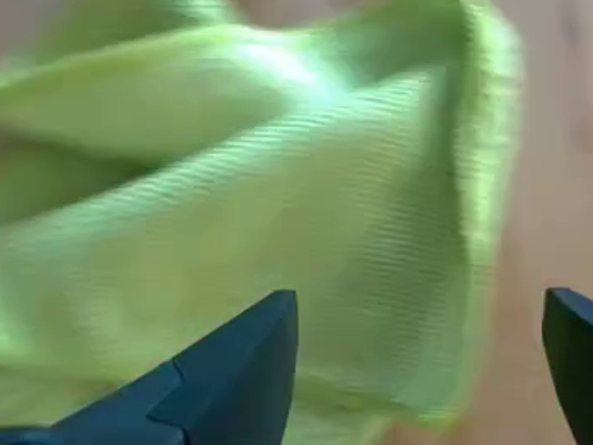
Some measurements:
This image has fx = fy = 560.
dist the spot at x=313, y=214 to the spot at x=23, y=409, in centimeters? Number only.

10

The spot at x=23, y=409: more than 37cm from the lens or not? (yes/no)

no

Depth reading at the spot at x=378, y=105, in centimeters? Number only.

15

